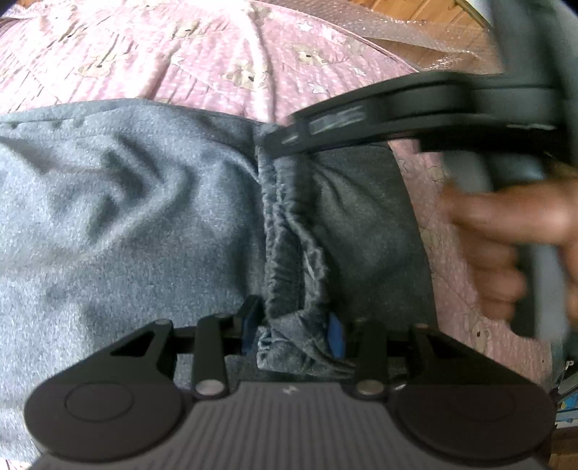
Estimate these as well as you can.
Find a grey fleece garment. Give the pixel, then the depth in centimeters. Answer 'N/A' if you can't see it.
(126, 224), 14.2cm
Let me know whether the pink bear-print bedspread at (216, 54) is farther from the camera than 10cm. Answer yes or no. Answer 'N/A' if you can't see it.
Yes.
